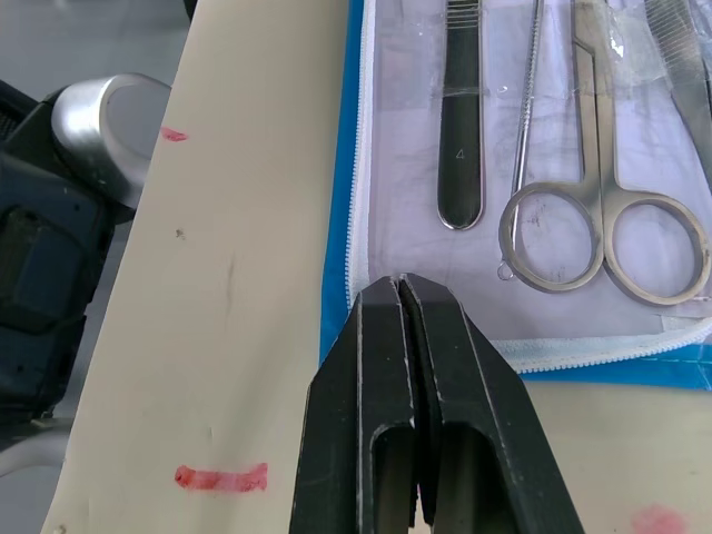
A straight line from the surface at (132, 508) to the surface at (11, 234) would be 230 mm long.
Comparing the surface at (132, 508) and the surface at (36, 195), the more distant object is the surface at (36, 195).
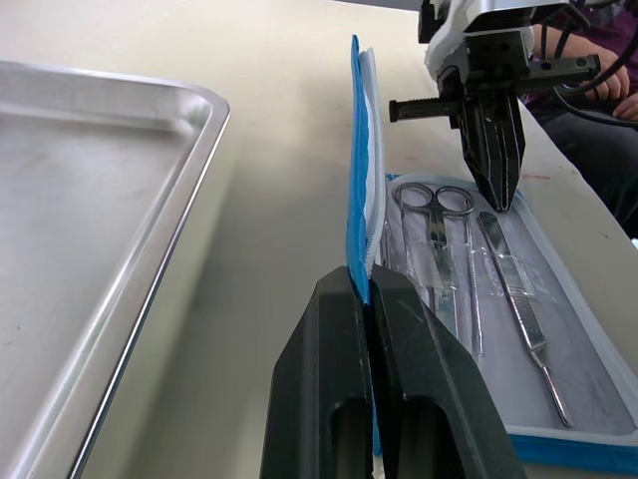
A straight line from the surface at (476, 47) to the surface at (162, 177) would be 190 mm long.
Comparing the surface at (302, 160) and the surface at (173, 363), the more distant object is the surface at (302, 160).
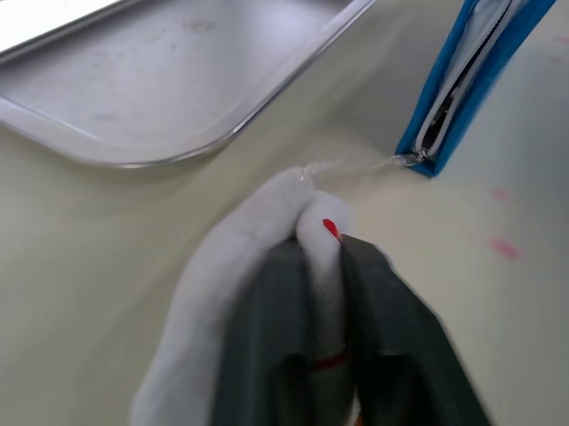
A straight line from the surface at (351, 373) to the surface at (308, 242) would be 29 mm long.
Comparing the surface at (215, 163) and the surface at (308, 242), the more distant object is the surface at (215, 163).
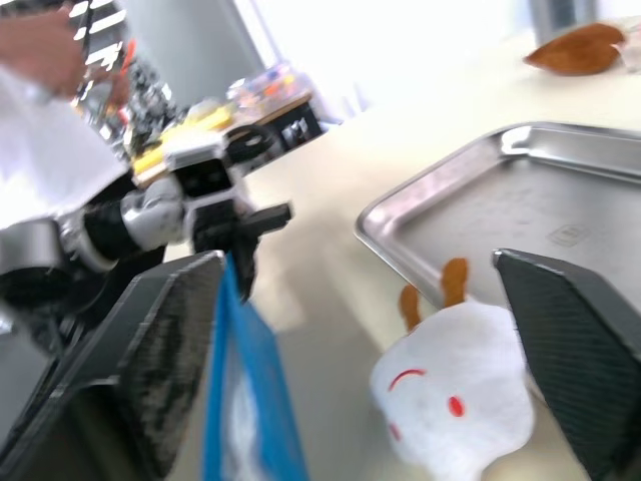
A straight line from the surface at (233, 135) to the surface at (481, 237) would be 225 mm long.
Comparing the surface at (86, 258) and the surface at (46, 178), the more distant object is the surface at (46, 178).
